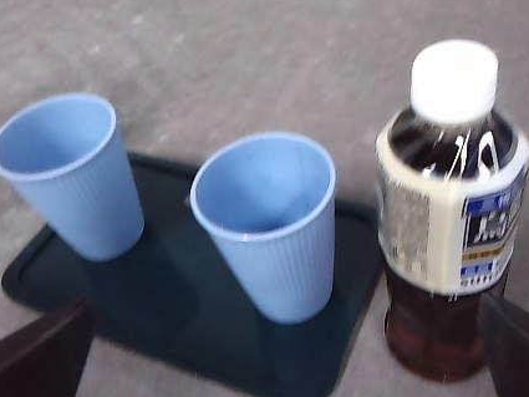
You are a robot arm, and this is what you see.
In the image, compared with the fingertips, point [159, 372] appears lower.
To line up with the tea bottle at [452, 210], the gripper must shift right.
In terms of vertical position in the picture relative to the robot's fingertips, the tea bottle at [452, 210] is further up.
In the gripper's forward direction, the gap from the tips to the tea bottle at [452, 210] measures 96 millimetres.
